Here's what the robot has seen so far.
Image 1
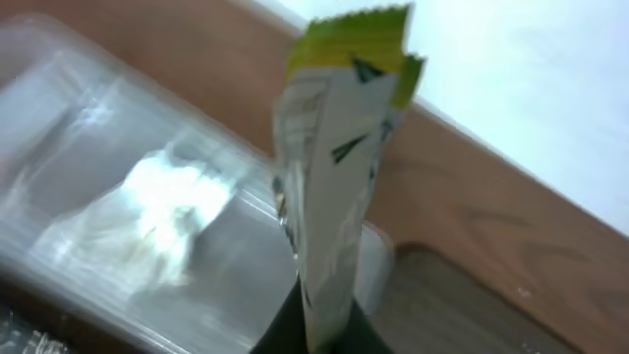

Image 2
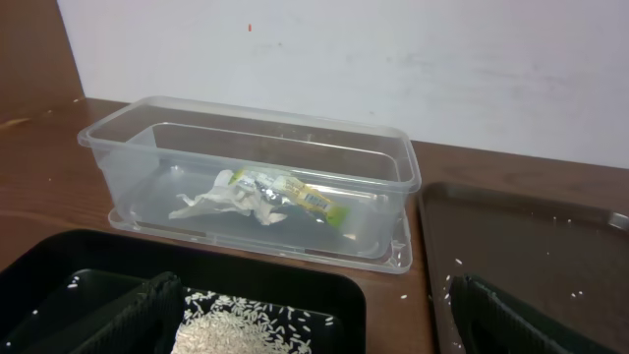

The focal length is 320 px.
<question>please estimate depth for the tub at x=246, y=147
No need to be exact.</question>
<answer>Estimated at 16 in.</answer>
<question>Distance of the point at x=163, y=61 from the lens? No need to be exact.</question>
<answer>Its depth is about 23 in.</answer>
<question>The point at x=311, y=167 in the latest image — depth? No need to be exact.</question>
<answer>Maybe 16 in.</answer>
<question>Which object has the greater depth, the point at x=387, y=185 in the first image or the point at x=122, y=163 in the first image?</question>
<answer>The point at x=387, y=185 in the first image is the more distant one.</answer>
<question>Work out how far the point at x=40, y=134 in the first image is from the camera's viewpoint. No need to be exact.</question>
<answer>Estimated at 12 in.</answer>
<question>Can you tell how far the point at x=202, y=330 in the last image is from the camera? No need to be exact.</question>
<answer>The depth is 10 in.</answer>
